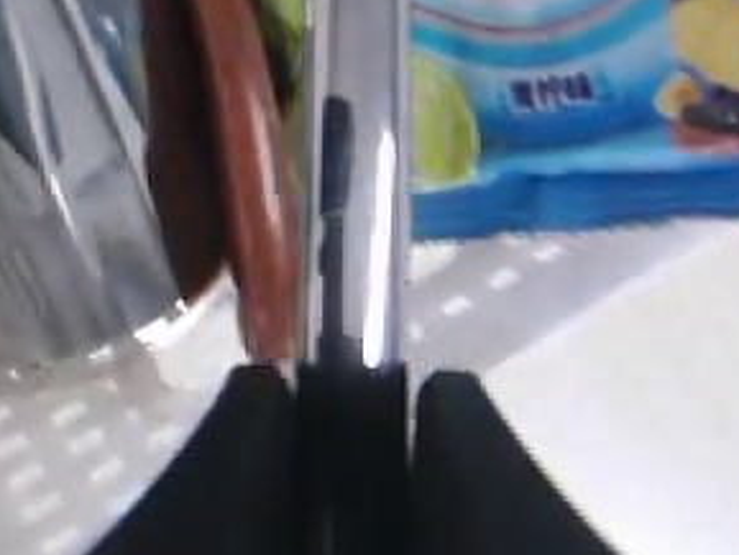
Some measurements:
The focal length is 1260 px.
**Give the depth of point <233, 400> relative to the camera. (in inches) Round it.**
4 inches.

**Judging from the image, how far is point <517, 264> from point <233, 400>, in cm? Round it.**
21 centimetres.

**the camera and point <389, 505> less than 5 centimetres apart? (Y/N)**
N.

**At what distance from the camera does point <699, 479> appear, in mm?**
396 millimetres.

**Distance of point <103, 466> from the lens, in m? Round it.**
0.26 metres.

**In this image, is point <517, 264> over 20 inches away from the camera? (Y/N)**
N.

